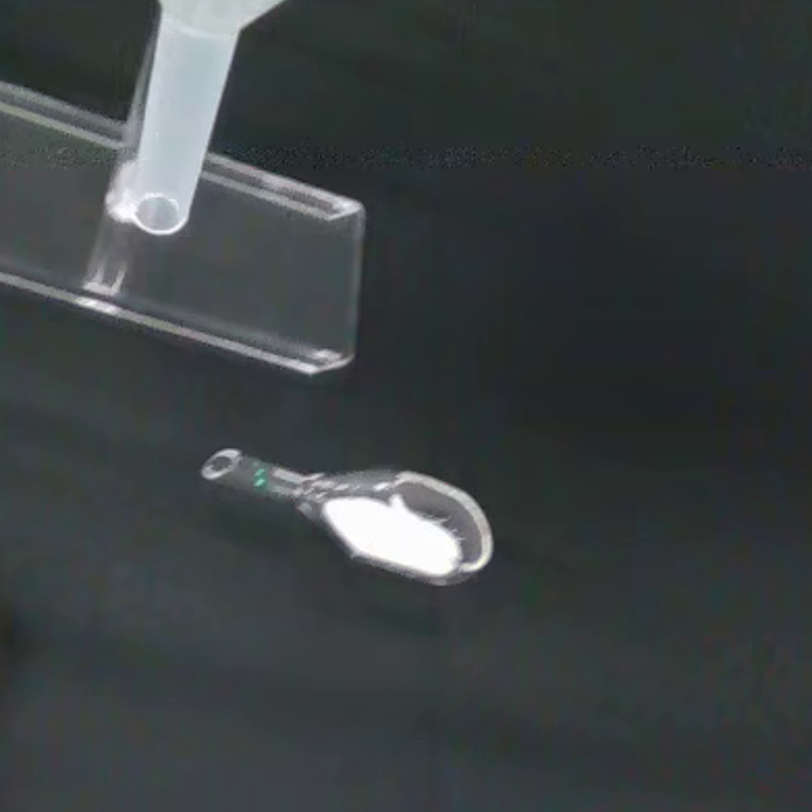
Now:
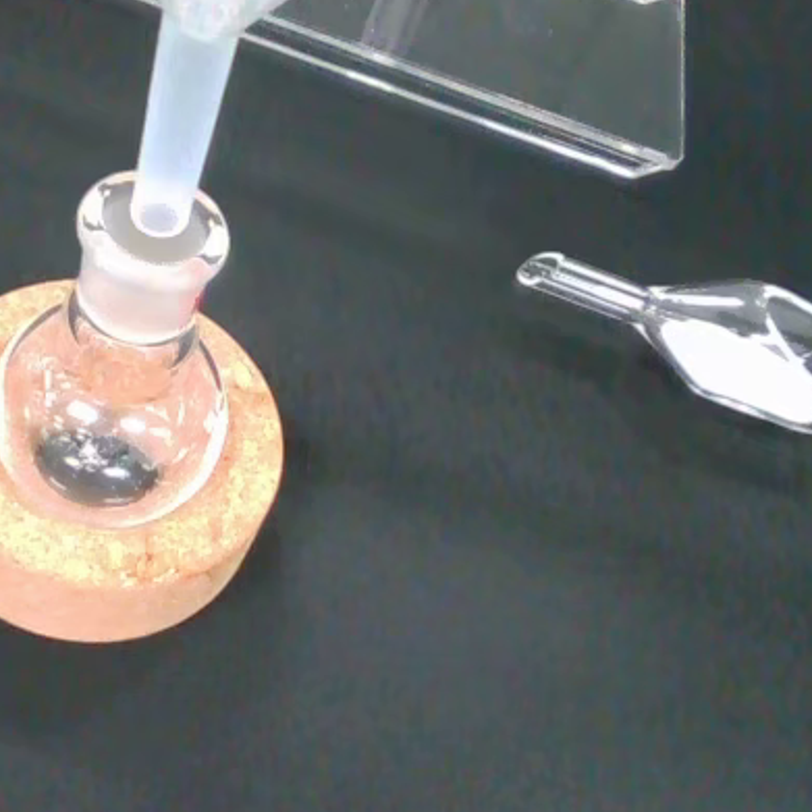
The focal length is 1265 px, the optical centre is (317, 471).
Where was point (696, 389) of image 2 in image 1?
[352, 555]
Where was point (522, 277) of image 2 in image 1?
[206, 472]
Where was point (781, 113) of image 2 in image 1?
[444, 308]
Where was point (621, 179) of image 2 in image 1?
[301, 375]
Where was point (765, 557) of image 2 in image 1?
[402, 689]
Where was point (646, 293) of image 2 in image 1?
[308, 480]
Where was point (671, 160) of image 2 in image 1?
[343, 359]
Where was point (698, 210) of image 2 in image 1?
[367, 398]
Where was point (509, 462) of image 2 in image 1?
[193, 625]
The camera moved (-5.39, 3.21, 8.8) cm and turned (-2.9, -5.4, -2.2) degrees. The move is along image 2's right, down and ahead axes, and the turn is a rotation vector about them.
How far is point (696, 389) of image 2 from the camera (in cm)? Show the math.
Same point in image 1: (352, 555)
Lens distortion: small
Corrected for the turn = (352, 555) rotated by (2.9, 5.4, 2.2) degrees = (470, 495)
Disparity in x = 470 - 696 = -226 px
Pixels from centre = 470 - 317 = 153 px
Depth = (focal length · move right - pixels from centre · move ahead) / disparity = (1265 · (-5.39) - 153 · 8.8) / (-226) = (-6818.35 - 1346.4) / (-226) = -8164.75 / (-226) = 36.1 cm
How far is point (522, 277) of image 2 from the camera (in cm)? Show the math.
Same point in image 1: (206, 472)
Lens distortion: small
Corrected for the turn = (206, 472) rotated by (2.9, 5.4, 2.2) degrees = (327, 406)
Disparity in x = 327 - 522 = -195 px
Pixels from centre = 327 - 317 = 10 px
Depth = (focal length · move right - pixels from centre · move ahead) / disparity = (1265 · (-5.39) - 10 · 8.8) / (-195) = (-6818.35 - 88) / (-195) = -6906.35 / (-195) = 35.4 cm
